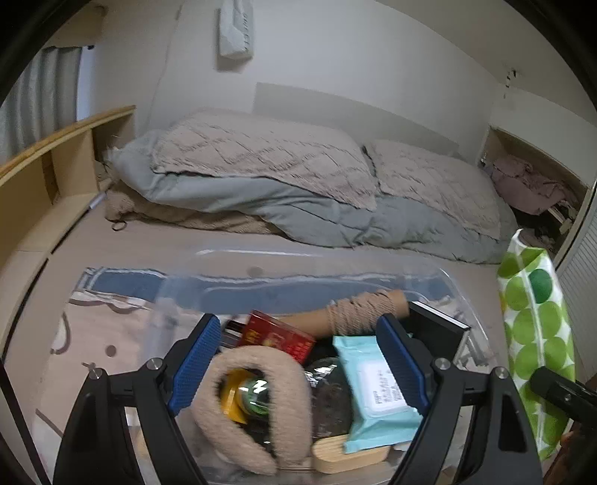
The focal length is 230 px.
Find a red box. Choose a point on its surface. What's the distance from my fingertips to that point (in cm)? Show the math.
Where the fingertips would meet: pixel (295, 315), depth ≈ 13.1 cm
Red box: pixel (276, 338), depth ≈ 26.6 cm
Forward = object depth - fingertip depth = 26.6 - 13.1 = 13.5 cm
Right of the fingertips ≈ -2.4 cm
Down from the fingertips ≈ 6.6 cm
Straight-line distance = √(forward² + right² + down²) = √(13.5² + (-2.4)² + 6.6²) = 15.2 cm
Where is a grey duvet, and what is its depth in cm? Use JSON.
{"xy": [316, 216], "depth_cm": 62.8}
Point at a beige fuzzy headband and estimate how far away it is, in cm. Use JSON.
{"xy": [258, 403], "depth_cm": 21.0}
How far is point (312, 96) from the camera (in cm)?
81.4
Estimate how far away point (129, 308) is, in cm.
33.6
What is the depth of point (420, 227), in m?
0.686
